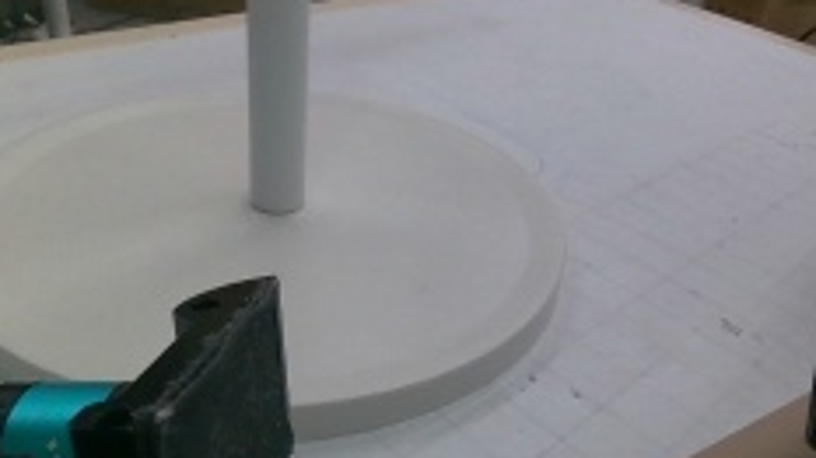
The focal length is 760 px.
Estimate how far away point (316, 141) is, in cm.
32.2
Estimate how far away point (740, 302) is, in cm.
28.5
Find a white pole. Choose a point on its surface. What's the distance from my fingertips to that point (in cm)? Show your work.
Where the fingertips would meet: pixel (541, 340), depth ~ 11.4 cm
White pole: pixel (278, 71), depth ~ 24.1 cm
Ahead = object depth - fingertip depth = 24.1 - 11.4 = 12.7 cm
Right of the fingertips ~ -7.2 cm
Down from the fingertips ~ -7.7 cm
Distance = sqrt(ahead**2 + right**2 + down**2) = sqrt(12.7**2 + (-7.2)**2 + (-7.7)**2) = 16.5 cm
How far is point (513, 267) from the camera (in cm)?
26.4
